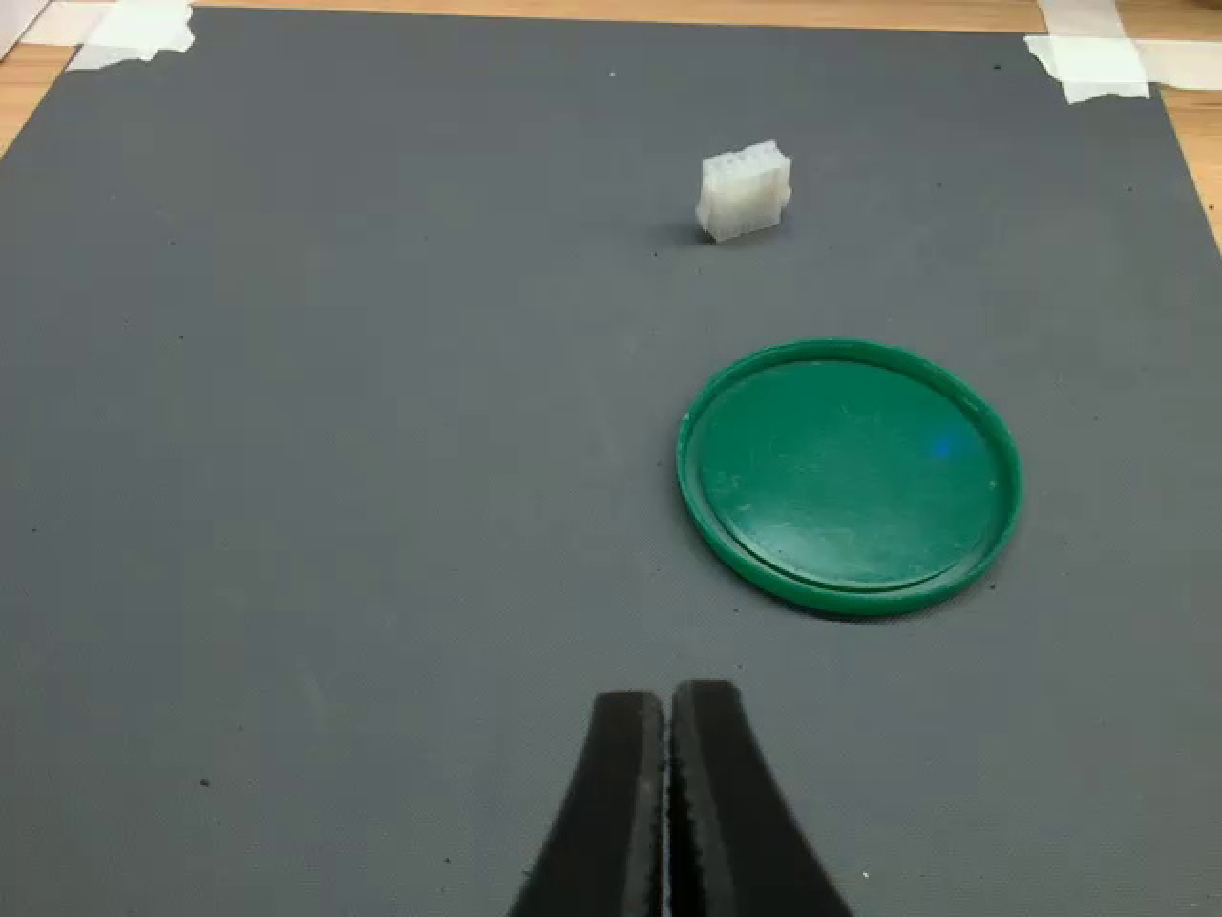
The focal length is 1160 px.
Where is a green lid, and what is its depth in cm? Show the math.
Location: (848, 474)
Opposite edges: (678, 478), (1022, 478)
Size in the image = 1022 - 678 = 344 px
Actual size ≈ 8.5 cm
Depth = focal length × actual size / size in the image = 1160 × 8.5 / 344 = 28.7 cm
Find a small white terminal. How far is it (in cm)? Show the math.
Location: (743, 193)
Opposite edges: (698, 204), (790, 178)
Size in the image = √((790 - 698)² + (204 - 178)²) = 96 px
Actual size ≈ 2.9 cm
Depth = focal length × actual size / size in the image = 1160 × 2.9 / 96 = 35.0 cm
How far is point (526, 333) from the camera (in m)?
0.335
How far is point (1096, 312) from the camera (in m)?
0.336
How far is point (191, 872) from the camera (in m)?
0.235
